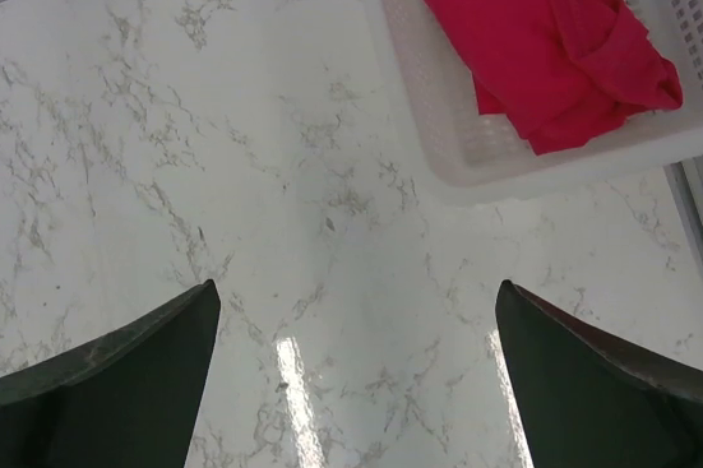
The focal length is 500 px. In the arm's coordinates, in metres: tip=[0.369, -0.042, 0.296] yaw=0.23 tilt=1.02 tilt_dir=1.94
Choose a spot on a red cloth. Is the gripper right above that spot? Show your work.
Red cloth: pixel (560, 58)
Spot straight below the gripper: (430, 293)
Gap right in the image ≈ 0.103 m
Gap up in the image ≈ 0.166 m
Image right, in the arm's axes = (cos(yaw), sin(yaw)) = (cos(0.23), sin(0.23)) = (0.974, 0.228)
Image up, in the arm's axes = (-sin(yaw), cos(yaw)) = (-0.228, 0.974)
Move = gap right * image right + gap up * image up = 0.103 * (0.974, 0.228) + 0.166 * (-0.228, 0.974) = (0.062, 0.185) m
Goal = tip + move = (0.369, -0.042) + (0.062, 0.185) = (0.431, 0.143) m
Distance to move = sqrt(0.062^2 + 0.185^2) = 0.195 m
Lined up (within 0.02 m)? 0.195 >= 0.02, so no
